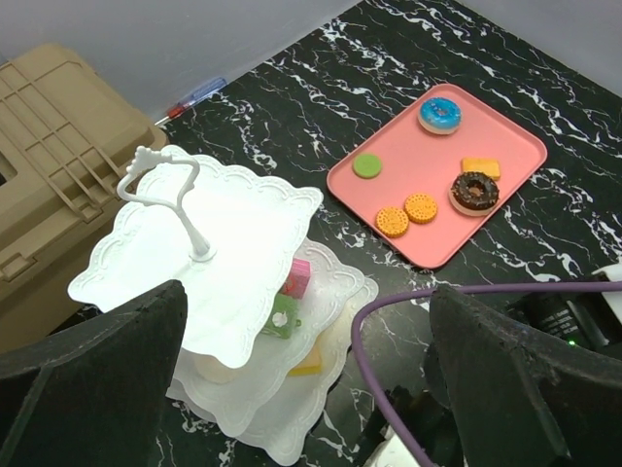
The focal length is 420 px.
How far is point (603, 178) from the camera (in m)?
0.642
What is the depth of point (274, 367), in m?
0.394
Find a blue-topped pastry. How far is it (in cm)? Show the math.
Location: (439, 116)
Edges: (420, 111), (460, 121)
Span in pixels = √((460 − 420)² + (121 − 111)²) = 41 px
True span ≈ 6.5 cm
Depth = focal length × true span / span in pixels = 420 × 6.5 / 41 = 66.6 cm
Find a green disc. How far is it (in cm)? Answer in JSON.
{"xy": [367, 162], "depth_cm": 65.6}
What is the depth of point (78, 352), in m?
0.082
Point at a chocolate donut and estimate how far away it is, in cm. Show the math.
Location: (473, 192)
Edges: (450, 194), (499, 194)
Span in pixels = 499 − 450 = 49 px
True span ≈ 6.9 cm
Depth = focal length × true span / span in pixels = 420 × 6.9 / 49 = 59.1 cm
